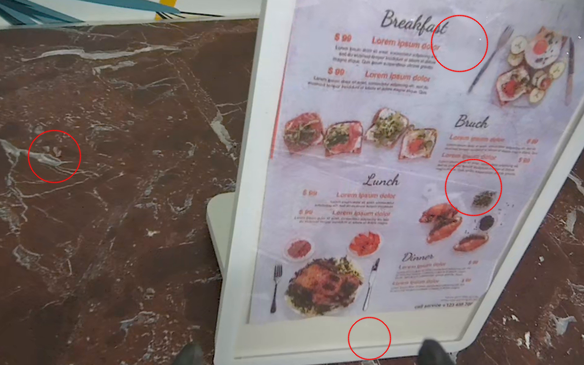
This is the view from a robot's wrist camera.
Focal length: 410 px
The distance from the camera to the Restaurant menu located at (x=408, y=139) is 18 centimetres.
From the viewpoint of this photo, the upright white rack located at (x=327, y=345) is 25 centimetres away.
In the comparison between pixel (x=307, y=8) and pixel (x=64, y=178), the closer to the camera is pixel (x=307, y=8).
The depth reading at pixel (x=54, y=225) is 28 centimetres.
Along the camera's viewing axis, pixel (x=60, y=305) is 25 centimetres out.
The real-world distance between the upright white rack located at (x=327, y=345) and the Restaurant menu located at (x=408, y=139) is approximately 13 centimetres.
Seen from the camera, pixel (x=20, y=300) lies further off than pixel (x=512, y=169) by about 5 centimetres.
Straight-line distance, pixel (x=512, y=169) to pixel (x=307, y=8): 13 centimetres.
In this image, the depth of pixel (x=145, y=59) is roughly 39 centimetres.
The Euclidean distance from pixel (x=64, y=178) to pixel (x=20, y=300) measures 8 centimetres.
